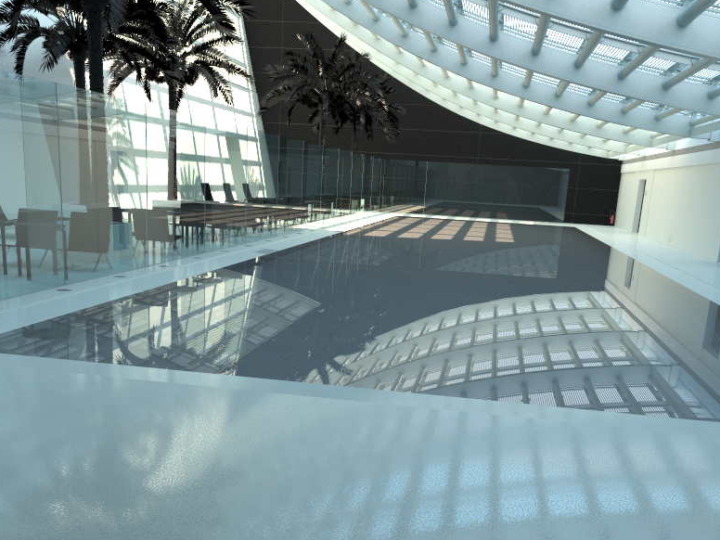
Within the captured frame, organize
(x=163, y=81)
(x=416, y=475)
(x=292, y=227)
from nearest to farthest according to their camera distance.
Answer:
(x=416, y=475) → (x=292, y=227) → (x=163, y=81)

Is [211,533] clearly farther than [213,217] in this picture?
No

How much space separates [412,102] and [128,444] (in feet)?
132

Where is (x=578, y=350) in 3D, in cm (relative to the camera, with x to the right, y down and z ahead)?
(244, 89, 906)

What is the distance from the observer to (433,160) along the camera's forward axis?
43890 mm

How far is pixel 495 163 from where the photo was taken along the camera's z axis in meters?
43.4

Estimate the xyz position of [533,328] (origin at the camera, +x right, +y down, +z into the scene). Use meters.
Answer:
(2.19, 0.75, 10.30)

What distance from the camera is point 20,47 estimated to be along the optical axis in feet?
62.6

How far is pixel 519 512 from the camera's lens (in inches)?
164

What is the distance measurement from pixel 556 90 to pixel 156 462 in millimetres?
21947

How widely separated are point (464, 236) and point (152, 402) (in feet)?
75.6

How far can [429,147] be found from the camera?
4389 centimetres

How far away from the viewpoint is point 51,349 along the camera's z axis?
762 centimetres

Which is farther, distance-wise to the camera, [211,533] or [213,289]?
[213,289]

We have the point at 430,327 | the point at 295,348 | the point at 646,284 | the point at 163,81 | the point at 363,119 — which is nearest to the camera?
the point at 295,348

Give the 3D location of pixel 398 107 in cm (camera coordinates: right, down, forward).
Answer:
(185, -769, 4106)

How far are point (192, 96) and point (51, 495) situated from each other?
107 ft

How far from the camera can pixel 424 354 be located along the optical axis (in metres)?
8.33

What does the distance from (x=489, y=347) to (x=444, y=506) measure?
4830 millimetres

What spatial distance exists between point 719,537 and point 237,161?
1604 centimetres

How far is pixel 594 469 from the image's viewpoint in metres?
4.95

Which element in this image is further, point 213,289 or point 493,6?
point 493,6

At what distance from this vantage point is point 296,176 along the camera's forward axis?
2444 cm
